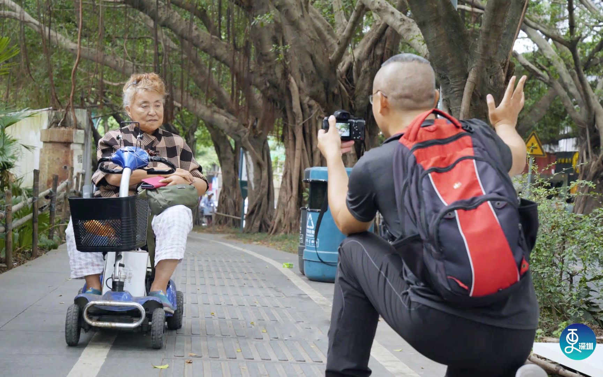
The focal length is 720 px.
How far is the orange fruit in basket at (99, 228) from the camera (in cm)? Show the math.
Endpoints: (83, 225), (114, 231)
Real size ≈ 18.6 cm
Size in pixels = sqrt((114 - 83)^2 + (231 - 225)^2) = 32 px
Distance = focal length * real size / size in pixels = 720 * 18.6 / 32 = 418.5 cm
